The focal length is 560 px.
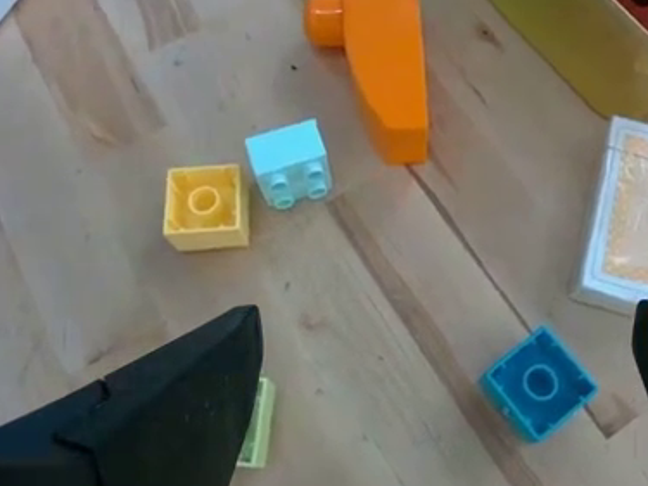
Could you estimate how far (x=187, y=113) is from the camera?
297 millimetres

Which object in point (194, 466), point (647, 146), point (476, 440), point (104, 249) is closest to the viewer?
point (194, 466)

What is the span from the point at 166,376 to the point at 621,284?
20.1cm

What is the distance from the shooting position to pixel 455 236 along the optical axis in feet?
0.838

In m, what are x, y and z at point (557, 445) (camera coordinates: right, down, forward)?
(0.094, 0.082, 0.216)

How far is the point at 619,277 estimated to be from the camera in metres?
0.220

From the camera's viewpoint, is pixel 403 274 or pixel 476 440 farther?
pixel 403 274

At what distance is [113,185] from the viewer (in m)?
0.284

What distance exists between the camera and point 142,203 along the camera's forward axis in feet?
0.915

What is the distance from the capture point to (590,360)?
22.7cm

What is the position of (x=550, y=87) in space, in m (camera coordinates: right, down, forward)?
(0.120, -0.082, 0.282)

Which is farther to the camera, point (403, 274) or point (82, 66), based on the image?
point (82, 66)

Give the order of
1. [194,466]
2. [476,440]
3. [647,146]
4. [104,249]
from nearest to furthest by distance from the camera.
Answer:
[194,466] < [476,440] < [647,146] < [104,249]

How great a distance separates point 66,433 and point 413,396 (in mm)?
183

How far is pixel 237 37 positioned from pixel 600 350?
243mm

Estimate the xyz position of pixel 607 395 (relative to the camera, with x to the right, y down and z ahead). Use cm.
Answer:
(11.9, 6.4, 22.1)

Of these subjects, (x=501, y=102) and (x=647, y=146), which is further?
(x=501, y=102)

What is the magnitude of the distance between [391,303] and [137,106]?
0.542ft

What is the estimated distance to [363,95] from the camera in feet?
0.833

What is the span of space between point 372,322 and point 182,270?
8.8cm

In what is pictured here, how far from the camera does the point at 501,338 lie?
0.773 ft

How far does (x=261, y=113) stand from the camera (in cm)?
29.2

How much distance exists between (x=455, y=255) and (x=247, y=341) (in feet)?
0.556
